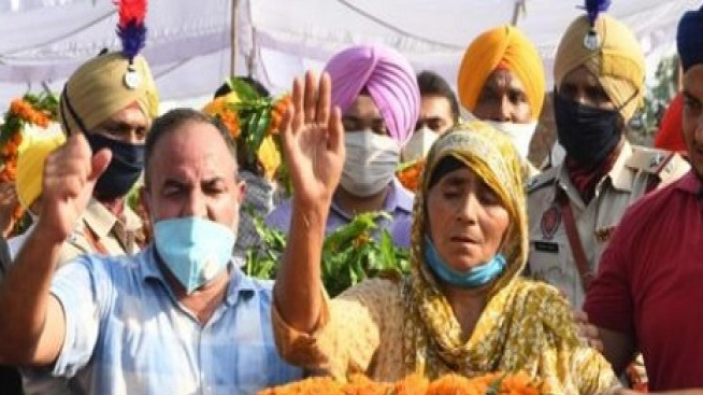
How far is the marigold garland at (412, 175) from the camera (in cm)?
702.7
